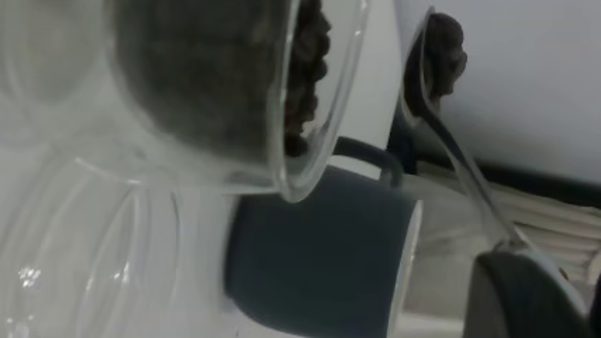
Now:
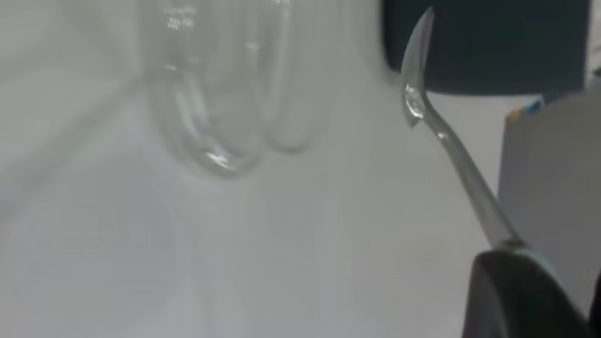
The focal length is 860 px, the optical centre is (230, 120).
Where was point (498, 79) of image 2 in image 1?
[314, 326]
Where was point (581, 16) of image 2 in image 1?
[387, 286]
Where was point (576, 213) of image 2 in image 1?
out of view
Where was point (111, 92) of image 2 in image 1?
out of view
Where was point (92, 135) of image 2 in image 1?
out of view
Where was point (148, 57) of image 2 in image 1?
out of view
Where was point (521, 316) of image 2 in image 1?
on the gripper
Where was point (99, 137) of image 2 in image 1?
out of view
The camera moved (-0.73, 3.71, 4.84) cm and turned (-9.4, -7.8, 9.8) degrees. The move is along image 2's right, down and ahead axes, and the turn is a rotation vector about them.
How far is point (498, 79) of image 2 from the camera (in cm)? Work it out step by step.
In image 1: (314, 326)
Lens distortion: small
Without the rotation = (314, 326) rotated by (9.4, 7.8, -9.8) degrees = (453, 158)
Parallax in y = 158 - 79 = 79 px
Pixels from centre = 158 - 120 = 38 px
Depth = (focal length * move down - pixels from centre * move ahead) / parallax = (860 * 3.71 - 38 * 4.84) / 79 = (3190.6 - 183.92) / 79 = 3006.68 / 79 = 38.1 cm
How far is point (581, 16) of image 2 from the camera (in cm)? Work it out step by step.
In image 1: (387, 286)
Lens distortion: small
Without the rotation = (387, 286) rotated by (9.4, 7.8, -9.8) degrees = (523, 107)
Parallax in y = 107 - 16 = 91 px
Pixels from centre = 107 - 120 = -13 px
Depth = (focal length * move down - pixels from centre * move ahead) / parallax = (860 * 3.71 - (-13) * 4.84) / 91 = (3190.6 - (-62.92)) / 91 = 3253.52 / 91 = 35.8 cm
